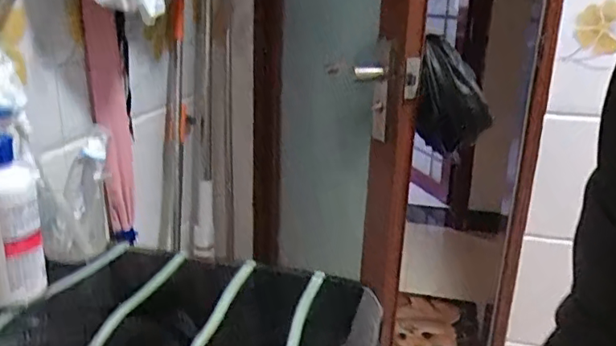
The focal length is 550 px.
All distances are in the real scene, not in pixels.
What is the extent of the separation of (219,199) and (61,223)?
919 millimetres

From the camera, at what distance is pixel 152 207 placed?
4.311 feet

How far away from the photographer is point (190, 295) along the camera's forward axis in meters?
0.68

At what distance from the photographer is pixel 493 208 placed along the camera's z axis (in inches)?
107.00

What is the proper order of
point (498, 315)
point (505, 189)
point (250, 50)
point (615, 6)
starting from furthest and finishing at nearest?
point (505, 189), point (250, 50), point (498, 315), point (615, 6)

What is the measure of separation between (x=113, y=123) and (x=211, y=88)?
372mm

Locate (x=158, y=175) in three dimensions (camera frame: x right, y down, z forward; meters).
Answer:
(-0.349, 0.007, 1.283)

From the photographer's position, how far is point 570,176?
1283mm

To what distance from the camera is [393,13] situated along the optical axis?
0.85 meters

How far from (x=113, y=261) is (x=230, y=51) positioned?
2.828 feet

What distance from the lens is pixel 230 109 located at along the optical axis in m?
1.53

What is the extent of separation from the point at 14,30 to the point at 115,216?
382mm

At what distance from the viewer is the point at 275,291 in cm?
65.8

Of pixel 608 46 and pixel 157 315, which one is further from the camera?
pixel 608 46

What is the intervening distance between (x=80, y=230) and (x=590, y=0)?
108.3cm

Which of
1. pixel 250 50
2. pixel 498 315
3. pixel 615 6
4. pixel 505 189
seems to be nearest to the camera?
pixel 615 6

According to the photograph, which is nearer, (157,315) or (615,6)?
(157,315)

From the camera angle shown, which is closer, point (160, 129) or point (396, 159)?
point (396, 159)

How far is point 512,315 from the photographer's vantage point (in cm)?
139.1

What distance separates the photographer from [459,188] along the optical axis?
2.72m

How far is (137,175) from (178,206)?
7.52 inches

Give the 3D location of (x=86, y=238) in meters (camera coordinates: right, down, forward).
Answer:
(-0.287, 0.085, 0.715)

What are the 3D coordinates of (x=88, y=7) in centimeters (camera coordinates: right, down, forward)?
(-29.4, -22.2, 74.1)
